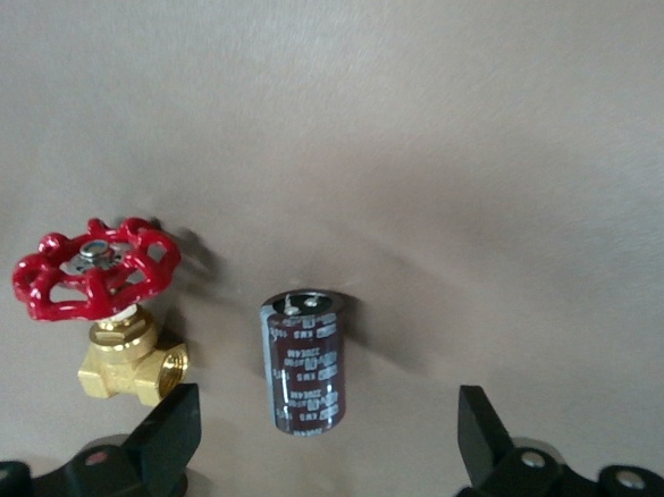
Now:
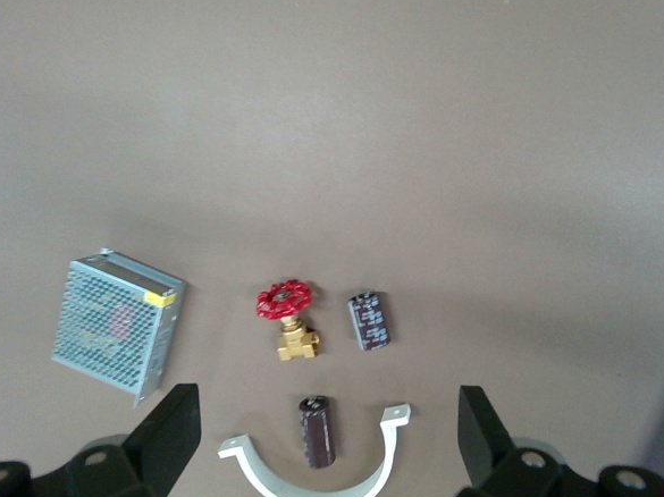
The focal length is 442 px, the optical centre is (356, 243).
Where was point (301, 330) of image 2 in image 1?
[140, 343]
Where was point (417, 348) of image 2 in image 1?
[398, 431]
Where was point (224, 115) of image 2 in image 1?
out of view
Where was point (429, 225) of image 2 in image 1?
[514, 164]
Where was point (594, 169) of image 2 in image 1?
out of view
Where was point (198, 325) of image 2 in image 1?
out of view
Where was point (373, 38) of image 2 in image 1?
out of view
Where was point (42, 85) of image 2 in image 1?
out of view
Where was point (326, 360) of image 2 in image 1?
hidden
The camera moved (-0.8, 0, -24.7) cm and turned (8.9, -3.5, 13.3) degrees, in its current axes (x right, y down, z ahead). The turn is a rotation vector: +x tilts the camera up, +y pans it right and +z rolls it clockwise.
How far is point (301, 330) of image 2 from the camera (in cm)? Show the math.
Match in image 1: (140, 343)
Lens distortion: small
Without the rotation = (140, 343) rotated by (-8.9, 3.5, -13.3) degrees = (199, 461)
Parallax in y = 461 − 330 = 131 px
Pixels from centre = 461 − 243 = 218 px
Depth = (focal length × move down − pixels from centre × move ahead) / parallax = (442 × 0 − 218 × (-24.7)) / 131 = (0 − (-5384.6)) / 131 = 5384.6 / 131 = 41.1 cm
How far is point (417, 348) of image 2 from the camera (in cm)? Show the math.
Match in image 1: (398, 431)
Lens distortion: small
Without the rotation = (398, 431) rotated by (-8.9, 3.5, -13.3) degrees = (485, 501)
Parallax in y = 501 − 348 = 153 px
Pixels from centre = 501 − 243 = 258 px
Depth = (focal length × move down − pixels from centre × move ahead) / parallax = (442 × 0 − 258 × (-24.7)) / 153 = (0 − (-6372.6)) / 153 = 6372.6 / 153 = 41.7 cm
